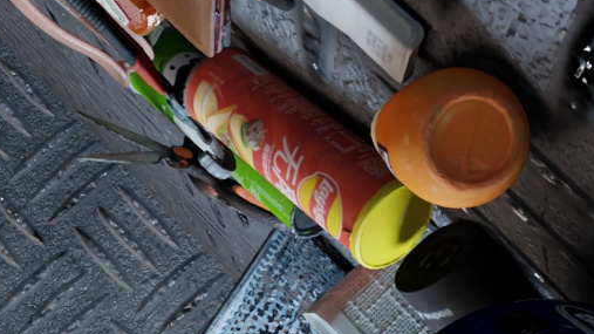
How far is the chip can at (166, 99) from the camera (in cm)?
93.9
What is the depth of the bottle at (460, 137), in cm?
55.6
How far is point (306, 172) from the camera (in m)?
0.758
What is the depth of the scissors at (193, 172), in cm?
96.0
